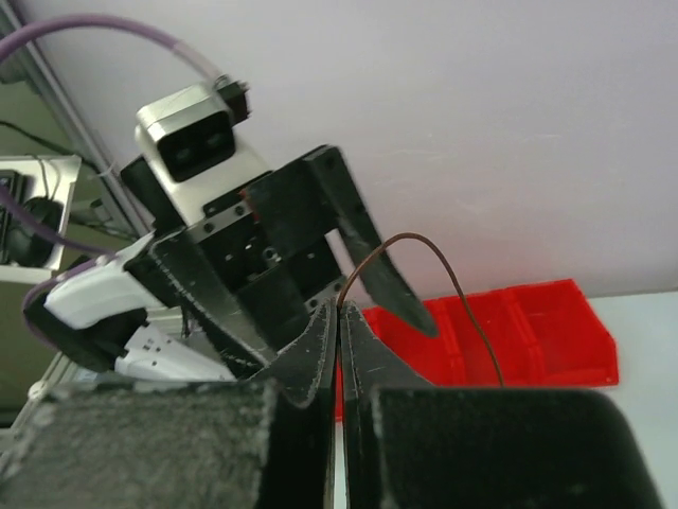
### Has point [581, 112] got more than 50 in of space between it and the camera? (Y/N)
N

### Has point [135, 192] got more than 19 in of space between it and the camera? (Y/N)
N

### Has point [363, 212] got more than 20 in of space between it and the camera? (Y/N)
N

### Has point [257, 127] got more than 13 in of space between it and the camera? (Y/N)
Y

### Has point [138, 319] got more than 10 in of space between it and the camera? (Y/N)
Y

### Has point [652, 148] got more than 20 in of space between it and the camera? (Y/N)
Y

